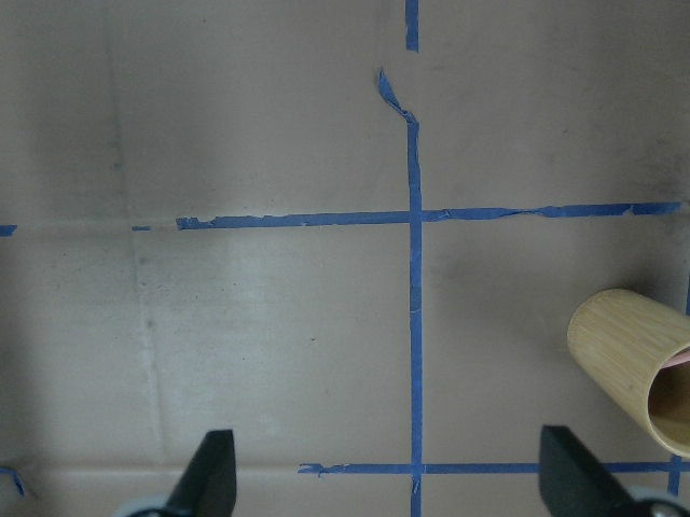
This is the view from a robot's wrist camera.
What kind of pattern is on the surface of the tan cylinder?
wood-like grain
What's the distance from my viewpoint to the point at column 552, row 67? No need to be exact.
40 centimeters.
Give the depth of the point at column 674, row 484 relative to the camera. No need to be exact.
46 centimeters.
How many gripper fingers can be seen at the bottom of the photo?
There are two gripper fingers.
Looking at this photo, what's the depth of the tan cup @ column 636, row 367? No need to be exact.
33 centimeters.
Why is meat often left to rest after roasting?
Resting helps the meat keep more of its juices when it is cut.
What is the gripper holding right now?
nothing
